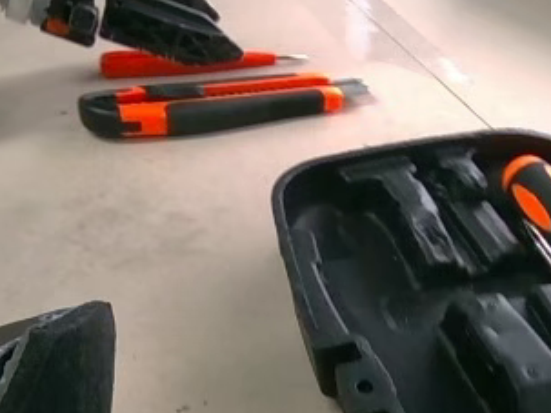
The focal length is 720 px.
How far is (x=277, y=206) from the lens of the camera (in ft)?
0.880

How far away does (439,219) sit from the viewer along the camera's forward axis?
274mm

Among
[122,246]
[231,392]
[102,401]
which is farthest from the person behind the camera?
[122,246]

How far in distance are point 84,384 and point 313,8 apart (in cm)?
44.1

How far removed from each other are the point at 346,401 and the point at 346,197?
108mm

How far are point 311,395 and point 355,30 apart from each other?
0.292 meters

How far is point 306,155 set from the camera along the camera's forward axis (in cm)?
35.3

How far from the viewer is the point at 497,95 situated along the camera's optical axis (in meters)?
0.392

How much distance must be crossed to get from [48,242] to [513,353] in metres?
0.194

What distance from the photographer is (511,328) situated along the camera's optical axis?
0.229 metres

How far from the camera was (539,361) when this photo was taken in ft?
0.715

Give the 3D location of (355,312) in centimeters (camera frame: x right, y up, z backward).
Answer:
(2.8, -3.7, -25.0)

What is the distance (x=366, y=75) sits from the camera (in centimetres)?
41.5

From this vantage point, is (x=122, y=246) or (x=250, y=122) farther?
(x=250, y=122)

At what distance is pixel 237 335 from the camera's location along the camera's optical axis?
0.258m

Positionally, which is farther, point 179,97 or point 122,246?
point 179,97

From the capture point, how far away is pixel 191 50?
1.283 feet

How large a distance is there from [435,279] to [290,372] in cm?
6.4

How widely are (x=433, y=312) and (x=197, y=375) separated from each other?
0.086 metres

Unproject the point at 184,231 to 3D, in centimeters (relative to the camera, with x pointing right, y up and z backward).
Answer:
(-3.9, -1.1, -30.8)

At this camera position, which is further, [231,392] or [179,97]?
[179,97]

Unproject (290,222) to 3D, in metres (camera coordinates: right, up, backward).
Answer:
(0.006, -0.007, -0.276)

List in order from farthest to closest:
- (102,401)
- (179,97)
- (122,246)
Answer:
(179,97)
(122,246)
(102,401)
